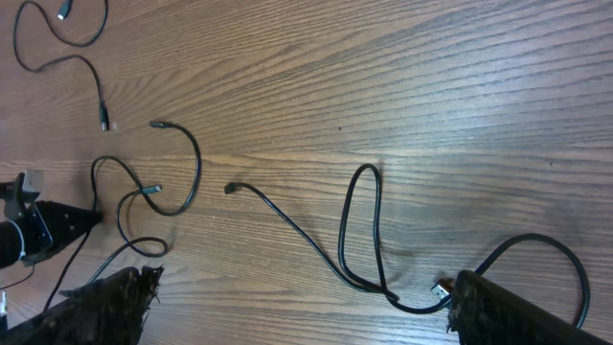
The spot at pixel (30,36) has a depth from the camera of 61 cm.
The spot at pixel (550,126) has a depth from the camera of 24 cm.
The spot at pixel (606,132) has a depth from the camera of 23 cm.
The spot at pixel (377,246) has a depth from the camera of 31 cm.
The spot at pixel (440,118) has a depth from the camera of 28 cm.
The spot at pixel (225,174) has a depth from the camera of 40 cm.
